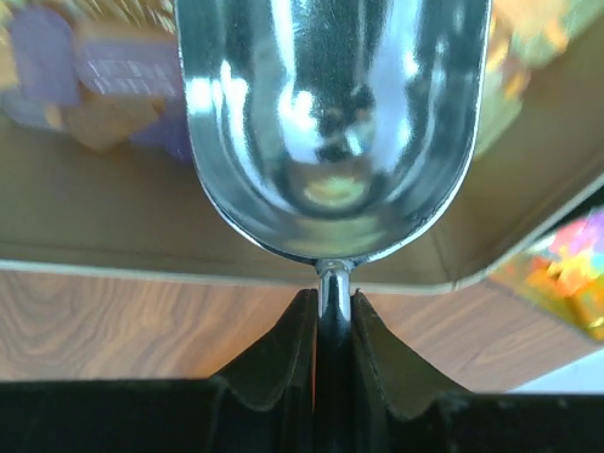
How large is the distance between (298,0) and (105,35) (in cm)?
6.7

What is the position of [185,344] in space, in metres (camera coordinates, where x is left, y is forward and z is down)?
(0.079, 0.329, 0.080)

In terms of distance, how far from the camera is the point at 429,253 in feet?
0.550

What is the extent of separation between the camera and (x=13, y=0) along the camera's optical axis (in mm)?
131

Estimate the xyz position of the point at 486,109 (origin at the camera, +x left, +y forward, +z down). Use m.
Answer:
(-0.063, 0.160, -0.040)

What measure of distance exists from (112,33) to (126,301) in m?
0.167

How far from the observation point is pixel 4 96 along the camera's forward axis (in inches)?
6.01

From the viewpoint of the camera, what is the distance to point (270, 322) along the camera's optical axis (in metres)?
0.316

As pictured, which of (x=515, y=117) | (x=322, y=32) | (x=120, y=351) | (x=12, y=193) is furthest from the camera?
(x=120, y=351)

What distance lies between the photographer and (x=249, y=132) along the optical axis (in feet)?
0.381

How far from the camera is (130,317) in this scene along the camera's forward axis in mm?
286

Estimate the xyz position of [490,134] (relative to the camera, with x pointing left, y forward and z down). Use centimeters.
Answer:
(-6.8, 16.9, -3.3)

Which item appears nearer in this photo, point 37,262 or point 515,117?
point 37,262

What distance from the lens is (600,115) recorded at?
0.132 meters

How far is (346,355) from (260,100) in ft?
0.203

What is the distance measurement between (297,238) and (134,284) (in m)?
0.166

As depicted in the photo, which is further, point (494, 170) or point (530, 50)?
point (494, 170)

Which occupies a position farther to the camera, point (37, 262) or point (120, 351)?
point (120, 351)

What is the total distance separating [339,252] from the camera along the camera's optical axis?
0.116 metres

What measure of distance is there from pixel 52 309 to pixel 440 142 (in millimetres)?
236

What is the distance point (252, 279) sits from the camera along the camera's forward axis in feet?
0.459

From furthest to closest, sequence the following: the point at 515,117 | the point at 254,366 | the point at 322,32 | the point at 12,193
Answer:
the point at 515,117 > the point at 12,193 > the point at 322,32 > the point at 254,366
